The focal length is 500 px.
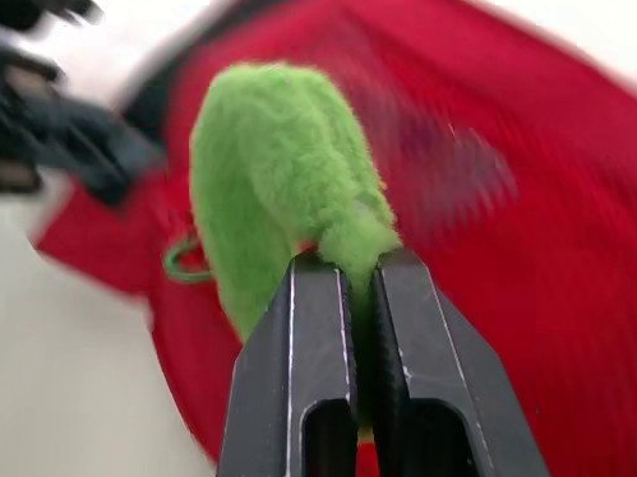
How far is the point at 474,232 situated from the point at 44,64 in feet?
0.647

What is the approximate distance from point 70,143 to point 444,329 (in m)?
0.181

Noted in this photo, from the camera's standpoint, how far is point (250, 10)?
0.802 ft

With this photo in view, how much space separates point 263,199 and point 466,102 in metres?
0.125

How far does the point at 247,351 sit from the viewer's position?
0.215ft

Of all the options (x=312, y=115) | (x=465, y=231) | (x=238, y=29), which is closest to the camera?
(x=312, y=115)

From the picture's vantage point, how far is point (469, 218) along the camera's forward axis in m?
0.175

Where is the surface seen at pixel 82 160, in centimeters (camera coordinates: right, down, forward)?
(-9.6, -3.2, 19.7)

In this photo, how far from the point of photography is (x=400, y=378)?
0.201ft

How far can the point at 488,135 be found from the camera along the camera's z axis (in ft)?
0.608

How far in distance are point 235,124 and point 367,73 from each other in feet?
0.414

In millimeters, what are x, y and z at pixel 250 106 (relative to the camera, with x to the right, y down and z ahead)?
(-13, -26, 96)

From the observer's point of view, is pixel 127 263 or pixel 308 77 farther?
pixel 127 263

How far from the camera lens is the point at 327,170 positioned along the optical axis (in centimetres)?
8.7

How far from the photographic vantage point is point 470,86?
0.636ft

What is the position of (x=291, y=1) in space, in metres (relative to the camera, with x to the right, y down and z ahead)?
(-0.013, -0.116, 0.240)

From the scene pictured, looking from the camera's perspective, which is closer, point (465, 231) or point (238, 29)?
point (465, 231)

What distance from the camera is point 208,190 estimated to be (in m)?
0.114

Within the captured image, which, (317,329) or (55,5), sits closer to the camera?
(317,329)

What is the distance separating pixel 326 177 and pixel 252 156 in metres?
0.018

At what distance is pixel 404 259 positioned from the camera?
0.082m

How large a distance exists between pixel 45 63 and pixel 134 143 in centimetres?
6.4

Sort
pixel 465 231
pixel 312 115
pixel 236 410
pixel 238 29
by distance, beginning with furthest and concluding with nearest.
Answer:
pixel 238 29, pixel 465 231, pixel 312 115, pixel 236 410
